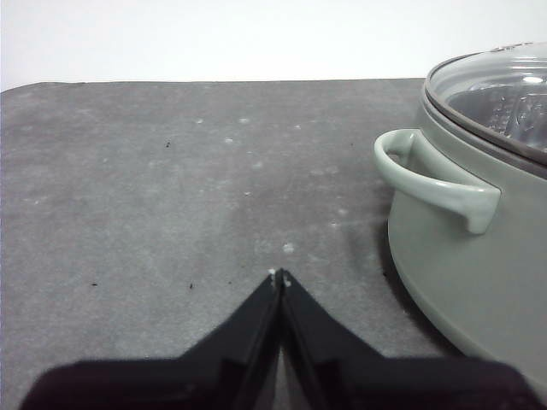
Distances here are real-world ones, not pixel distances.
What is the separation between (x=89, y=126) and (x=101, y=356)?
0.409 meters

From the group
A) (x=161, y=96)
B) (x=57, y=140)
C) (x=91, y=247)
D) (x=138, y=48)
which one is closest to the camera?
(x=91, y=247)

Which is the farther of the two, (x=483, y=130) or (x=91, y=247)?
(x=91, y=247)

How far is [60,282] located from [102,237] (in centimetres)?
5.5

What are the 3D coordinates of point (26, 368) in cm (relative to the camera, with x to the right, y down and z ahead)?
(-15.5, 10.0, 23.8)

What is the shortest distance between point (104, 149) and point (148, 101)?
187mm

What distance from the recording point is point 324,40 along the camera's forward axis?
0.718 metres

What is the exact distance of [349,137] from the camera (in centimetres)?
52.1

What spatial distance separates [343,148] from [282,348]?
401 mm

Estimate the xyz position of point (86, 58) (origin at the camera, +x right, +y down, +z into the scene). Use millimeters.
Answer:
(-358, -273, 723)

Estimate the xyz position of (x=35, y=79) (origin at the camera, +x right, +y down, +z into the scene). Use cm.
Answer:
(-46.6, -24.2, 74.3)

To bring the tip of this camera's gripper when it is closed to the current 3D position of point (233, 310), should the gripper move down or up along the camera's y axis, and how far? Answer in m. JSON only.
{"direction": "down", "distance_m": 0.048}

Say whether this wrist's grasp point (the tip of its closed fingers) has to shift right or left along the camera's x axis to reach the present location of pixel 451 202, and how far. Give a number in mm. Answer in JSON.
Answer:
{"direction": "right", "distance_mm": 78}

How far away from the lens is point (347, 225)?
357 mm

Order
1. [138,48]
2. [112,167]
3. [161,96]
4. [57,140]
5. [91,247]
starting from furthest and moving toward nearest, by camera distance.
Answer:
[138,48] → [161,96] → [57,140] → [112,167] → [91,247]

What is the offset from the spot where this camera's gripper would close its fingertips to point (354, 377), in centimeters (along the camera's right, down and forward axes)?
(1.0, -0.3, -7.9)

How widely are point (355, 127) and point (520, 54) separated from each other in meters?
0.269

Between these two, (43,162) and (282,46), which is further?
(282,46)

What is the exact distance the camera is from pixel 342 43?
722 millimetres

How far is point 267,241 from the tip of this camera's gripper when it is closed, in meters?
0.207

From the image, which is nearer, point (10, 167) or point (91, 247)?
point (91, 247)

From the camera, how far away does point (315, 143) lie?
507mm

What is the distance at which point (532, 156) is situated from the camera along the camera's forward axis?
0.161 metres

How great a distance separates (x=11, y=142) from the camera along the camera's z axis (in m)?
0.517

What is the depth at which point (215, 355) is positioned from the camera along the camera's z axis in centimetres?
7.9

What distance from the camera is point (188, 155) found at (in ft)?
1.577

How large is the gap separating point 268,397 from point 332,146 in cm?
42.1
